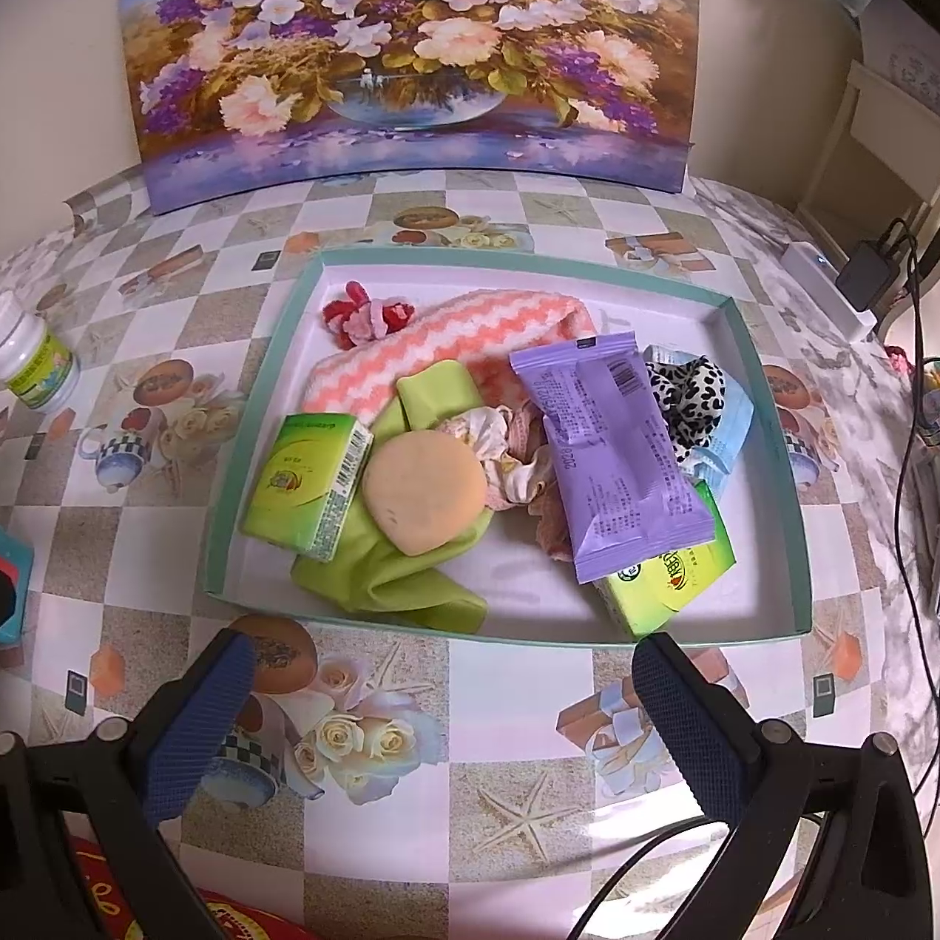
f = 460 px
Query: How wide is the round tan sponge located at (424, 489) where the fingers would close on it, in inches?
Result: Looks like 1.9 in.
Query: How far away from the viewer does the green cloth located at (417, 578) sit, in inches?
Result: Its depth is about 7.6 in.
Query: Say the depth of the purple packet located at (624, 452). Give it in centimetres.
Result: The camera is 17.1 cm from the purple packet located at (624, 452).
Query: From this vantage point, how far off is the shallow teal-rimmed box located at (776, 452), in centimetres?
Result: 21.0 cm, roughly.
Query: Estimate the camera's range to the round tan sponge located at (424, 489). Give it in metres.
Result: It's 0.181 m away.
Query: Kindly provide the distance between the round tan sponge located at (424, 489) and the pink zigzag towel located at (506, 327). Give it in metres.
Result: My estimate is 0.106 m.
